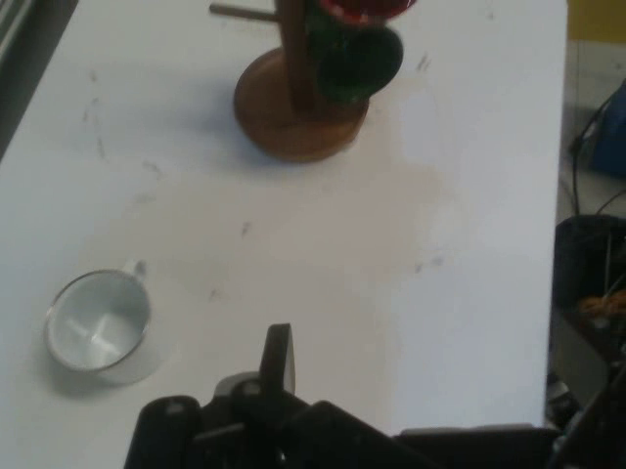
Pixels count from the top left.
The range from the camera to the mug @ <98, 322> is 565 mm.
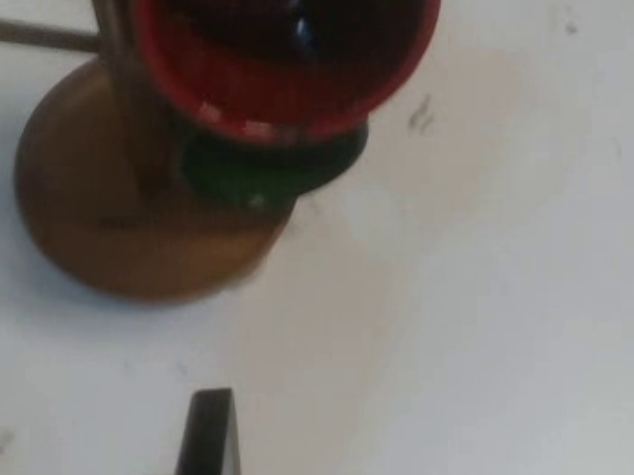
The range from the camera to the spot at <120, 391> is 541 mm.
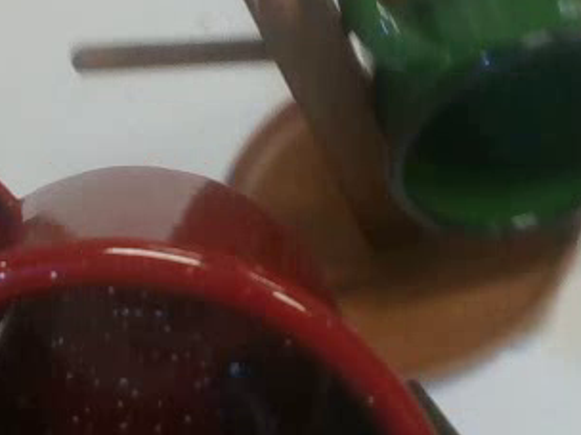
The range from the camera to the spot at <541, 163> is 409 mm.
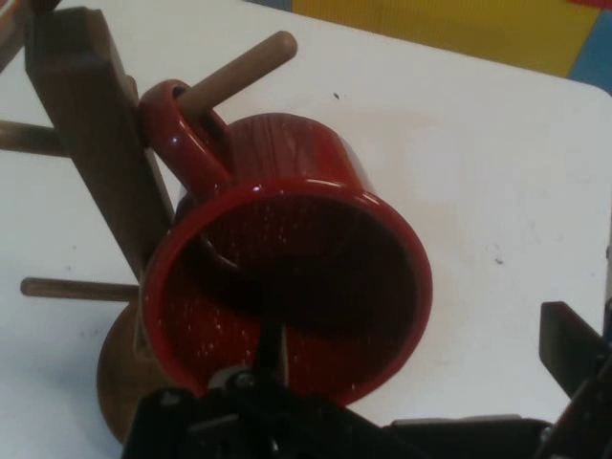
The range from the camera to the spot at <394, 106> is 581 mm.
